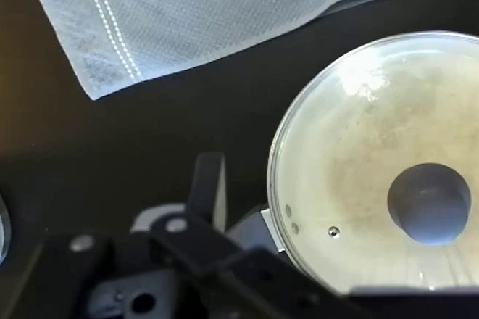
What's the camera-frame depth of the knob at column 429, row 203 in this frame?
I'd say 417 mm.
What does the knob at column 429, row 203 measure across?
I'd say 64 mm.
